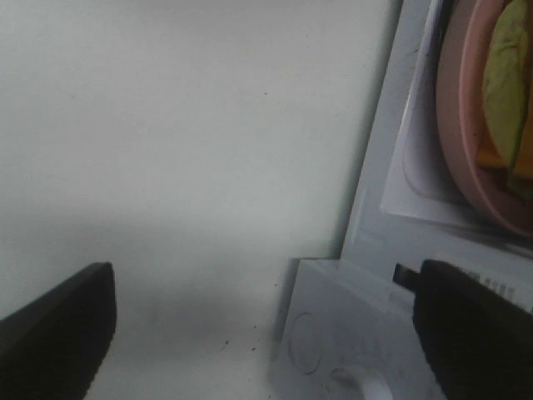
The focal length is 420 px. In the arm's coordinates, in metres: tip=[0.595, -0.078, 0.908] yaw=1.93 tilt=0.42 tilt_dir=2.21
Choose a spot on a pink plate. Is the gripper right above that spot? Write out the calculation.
Pink plate: pixel (467, 41)
Spot straight below the gripper: (161, 174)
Gap right in the image ≈ 0.157 m
Gap up in the image ≈ 0.081 m
Image right, in the arm's axes = (cos(yaw), sin(yaw)) = (cos(1.93), sin(1.93)) = (-0.352, 0.936)
Image up, in the arm's axes = (-sin(yaw), cos(yaw)) = (-0.936, -0.352)
Move = gap right × image right + gap up × image up = 0.157 × (-0.352, 0.936) + 0.081 × (-0.936, -0.352) = (-0.131, 0.118) m
New position = tip + move = (0.595, -0.078) + (-0.131, 0.118) = (0.464, 0.040) m
Distance to move = √((-0.131)² + 0.118²) = 0.176 m
Lined up (within 0.02 m)? 0.176 ≥ 0.02, so no
